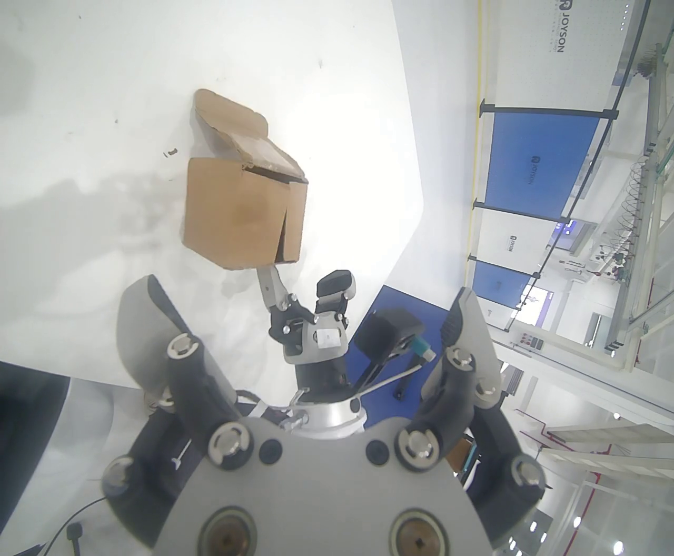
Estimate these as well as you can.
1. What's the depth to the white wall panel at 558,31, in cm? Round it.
173
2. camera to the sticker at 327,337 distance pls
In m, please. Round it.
0.27
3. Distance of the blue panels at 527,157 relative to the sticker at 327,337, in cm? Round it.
360
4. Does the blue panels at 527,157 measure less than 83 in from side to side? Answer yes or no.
Yes
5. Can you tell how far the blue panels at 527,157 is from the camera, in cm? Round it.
270
